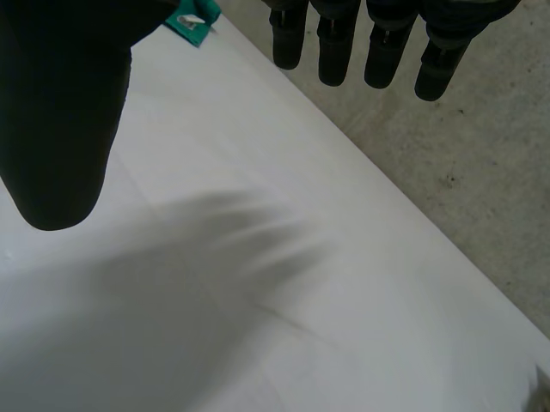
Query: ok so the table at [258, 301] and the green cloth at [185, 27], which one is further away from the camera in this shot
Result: green cloth
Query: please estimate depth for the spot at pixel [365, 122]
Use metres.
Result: 0.670
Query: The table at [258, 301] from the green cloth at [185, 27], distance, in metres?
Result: 0.431
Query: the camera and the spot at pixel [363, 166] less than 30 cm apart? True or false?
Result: False
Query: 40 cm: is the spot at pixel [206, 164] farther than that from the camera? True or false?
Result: False
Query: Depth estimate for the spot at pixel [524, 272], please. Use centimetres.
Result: 55.1
